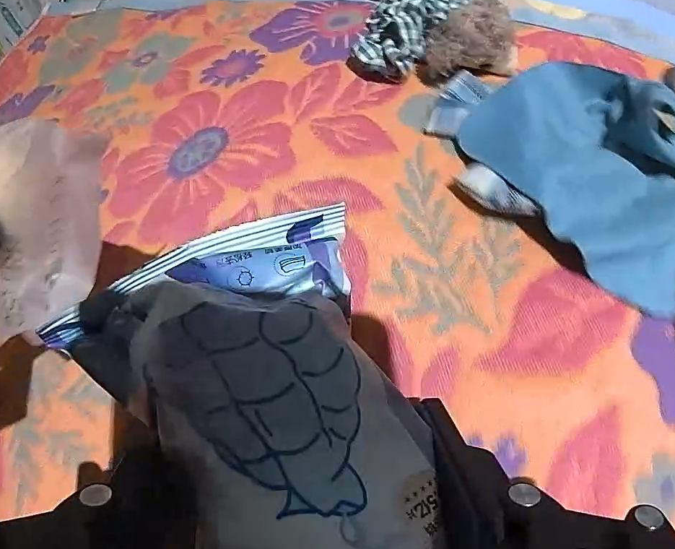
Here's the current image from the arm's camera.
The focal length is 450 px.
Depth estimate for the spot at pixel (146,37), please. The estimated depth of the spot at pixel (146,37) from the camera is 29.3 cm.
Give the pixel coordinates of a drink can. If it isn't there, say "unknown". unknown
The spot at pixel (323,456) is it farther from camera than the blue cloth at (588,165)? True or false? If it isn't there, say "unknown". false
